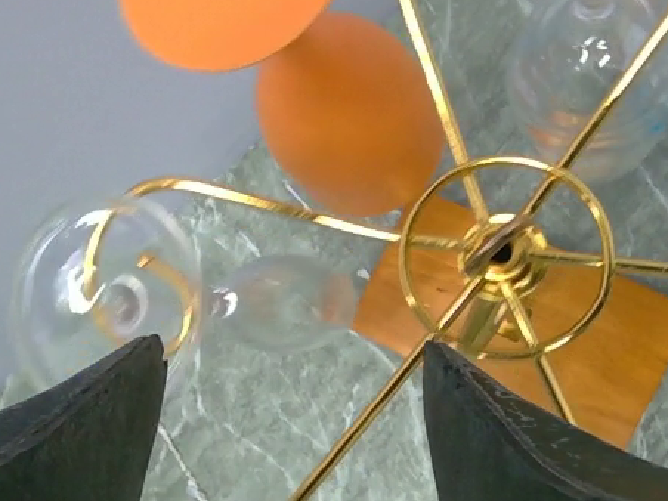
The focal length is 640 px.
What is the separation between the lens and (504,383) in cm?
46.1

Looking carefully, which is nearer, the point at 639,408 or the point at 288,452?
the point at 639,408

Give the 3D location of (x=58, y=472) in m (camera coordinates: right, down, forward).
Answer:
(-0.039, 0.031, 0.087)

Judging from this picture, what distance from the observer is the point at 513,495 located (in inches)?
3.16

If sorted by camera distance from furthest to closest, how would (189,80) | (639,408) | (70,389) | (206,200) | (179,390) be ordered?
(206,200), (179,390), (189,80), (639,408), (70,389)

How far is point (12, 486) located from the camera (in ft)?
0.243

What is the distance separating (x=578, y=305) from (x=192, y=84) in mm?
333

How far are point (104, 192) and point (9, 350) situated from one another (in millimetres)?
193

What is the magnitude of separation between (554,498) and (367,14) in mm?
550

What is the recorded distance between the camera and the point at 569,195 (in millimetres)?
501

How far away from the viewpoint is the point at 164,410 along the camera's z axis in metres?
0.546

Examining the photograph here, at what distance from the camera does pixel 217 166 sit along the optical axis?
582 mm

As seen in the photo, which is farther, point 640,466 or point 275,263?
point 275,263

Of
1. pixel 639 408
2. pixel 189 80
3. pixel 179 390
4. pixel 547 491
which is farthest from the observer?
pixel 179 390

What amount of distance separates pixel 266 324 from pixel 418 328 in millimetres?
134

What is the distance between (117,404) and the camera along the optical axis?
0.371 ft

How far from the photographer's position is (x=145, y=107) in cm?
48.2

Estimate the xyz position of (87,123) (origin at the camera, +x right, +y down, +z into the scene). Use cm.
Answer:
(-17.8, -9.2, 45.9)

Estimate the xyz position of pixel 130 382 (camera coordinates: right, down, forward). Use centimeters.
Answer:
(-3.9, 2.6, 12.2)

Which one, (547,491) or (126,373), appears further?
(126,373)

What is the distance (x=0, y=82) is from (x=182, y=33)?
26.7cm

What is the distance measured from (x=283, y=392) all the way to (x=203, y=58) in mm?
383

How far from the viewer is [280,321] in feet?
1.768
